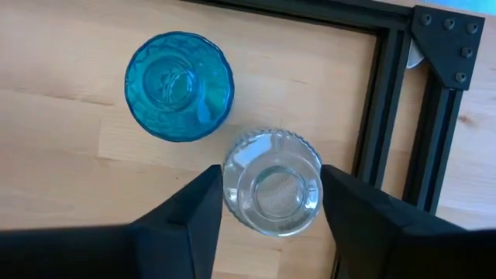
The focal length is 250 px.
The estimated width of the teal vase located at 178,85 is 6.1 cm.
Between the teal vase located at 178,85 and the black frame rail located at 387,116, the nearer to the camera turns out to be the teal vase.
